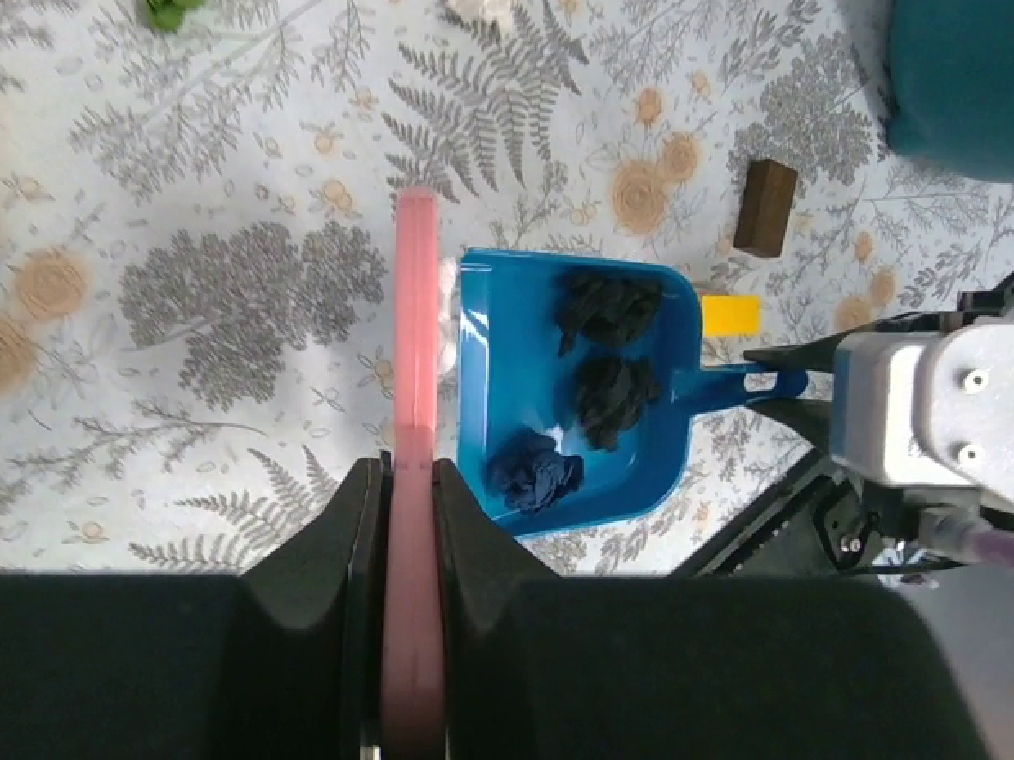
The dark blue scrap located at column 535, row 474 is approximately three centimetres in width.
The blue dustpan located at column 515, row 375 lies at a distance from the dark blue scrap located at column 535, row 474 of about four centimetres.
